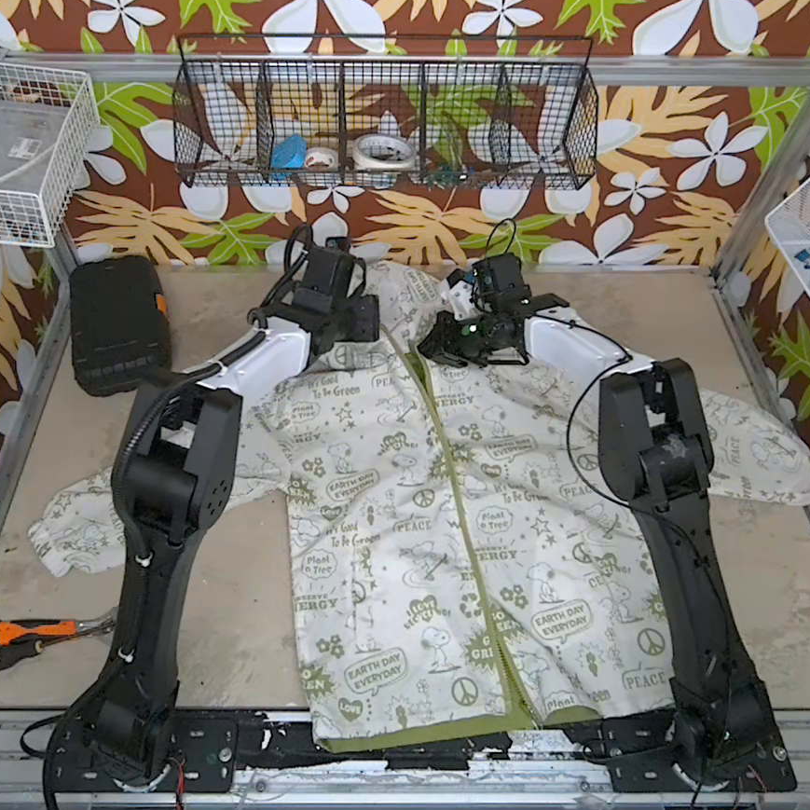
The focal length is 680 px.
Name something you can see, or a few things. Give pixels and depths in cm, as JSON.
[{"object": "black wire basket", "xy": [397, 112], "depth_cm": 100.3}, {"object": "blue object in basket", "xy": [289, 153], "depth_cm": 95.2}, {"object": "white tape roll", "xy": [372, 151], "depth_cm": 100.3}, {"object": "black plastic case", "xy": [117, 306], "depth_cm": 110.6}]
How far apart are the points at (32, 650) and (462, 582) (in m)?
0.53
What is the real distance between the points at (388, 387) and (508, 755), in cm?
48.1
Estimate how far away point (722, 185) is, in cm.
113.0
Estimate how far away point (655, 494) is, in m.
0.66
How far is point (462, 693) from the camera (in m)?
0.80
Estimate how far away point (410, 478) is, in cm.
96.5
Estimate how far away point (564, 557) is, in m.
0.90
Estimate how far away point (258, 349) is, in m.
0.70
